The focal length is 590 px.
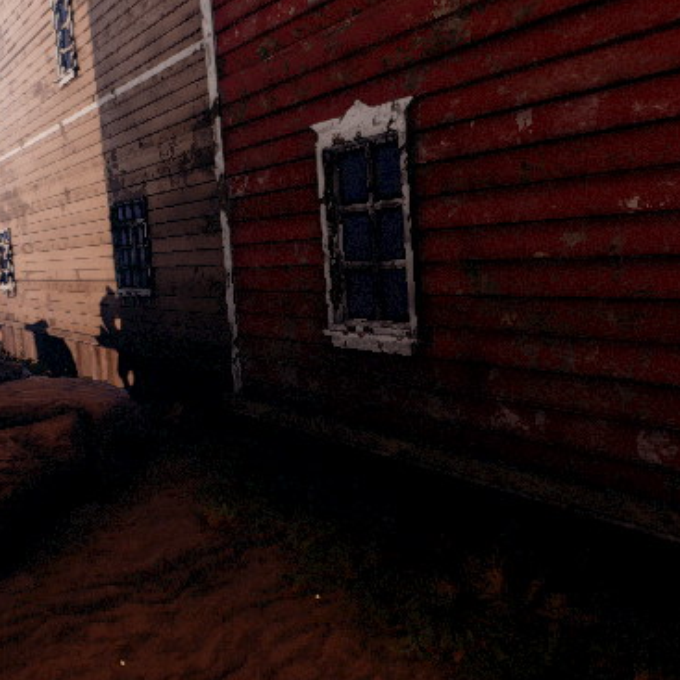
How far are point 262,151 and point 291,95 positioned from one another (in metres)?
0.61

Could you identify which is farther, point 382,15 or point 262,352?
point 262,352

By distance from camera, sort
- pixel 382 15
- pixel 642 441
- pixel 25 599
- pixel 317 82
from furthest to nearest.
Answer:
pixel 25 599, pixel 317 82, pixel 382 15, pixel 642 441

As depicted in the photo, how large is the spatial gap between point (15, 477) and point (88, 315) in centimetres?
702

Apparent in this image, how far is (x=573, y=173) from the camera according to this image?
117 inches

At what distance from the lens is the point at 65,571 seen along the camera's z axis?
5.06 metres

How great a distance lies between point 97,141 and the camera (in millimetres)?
10275

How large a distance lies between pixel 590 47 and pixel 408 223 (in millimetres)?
1523

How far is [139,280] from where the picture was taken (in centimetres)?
990

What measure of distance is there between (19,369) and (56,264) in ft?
15.1

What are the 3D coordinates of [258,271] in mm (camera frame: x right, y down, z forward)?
(-716, -645, 5447)

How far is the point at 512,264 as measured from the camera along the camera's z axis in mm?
3377

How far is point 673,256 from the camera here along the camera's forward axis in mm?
2672

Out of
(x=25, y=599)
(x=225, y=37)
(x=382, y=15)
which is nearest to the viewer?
(x=382, y=15)

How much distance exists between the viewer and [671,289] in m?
2.70

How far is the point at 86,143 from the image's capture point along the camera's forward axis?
10.7 meters

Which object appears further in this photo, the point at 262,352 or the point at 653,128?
the point at 262,352

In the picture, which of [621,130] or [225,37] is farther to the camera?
[225,37]

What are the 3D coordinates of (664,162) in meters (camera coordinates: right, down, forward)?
(1.54, -0.85, 2.62)

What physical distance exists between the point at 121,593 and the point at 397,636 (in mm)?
2109

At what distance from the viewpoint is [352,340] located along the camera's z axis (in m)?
4.49

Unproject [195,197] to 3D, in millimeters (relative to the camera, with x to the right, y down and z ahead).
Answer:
(-1889, -1933, 7995)

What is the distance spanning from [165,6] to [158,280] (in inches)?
150
